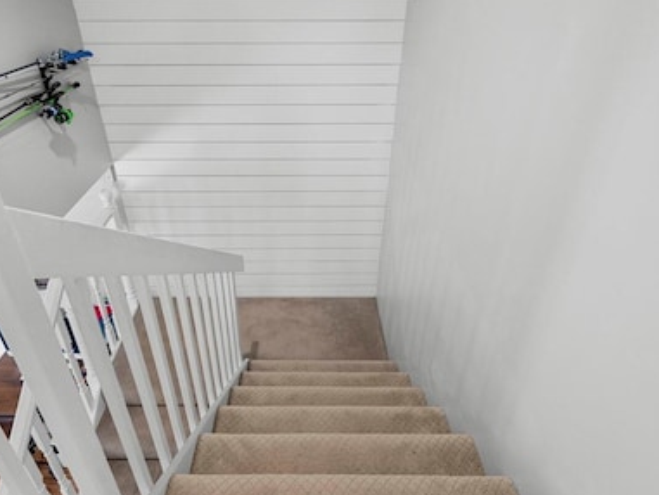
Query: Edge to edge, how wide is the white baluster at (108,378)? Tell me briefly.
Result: Probably around 4 centimeters.
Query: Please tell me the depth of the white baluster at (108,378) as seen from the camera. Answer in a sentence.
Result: It's about 121 centimeters away.
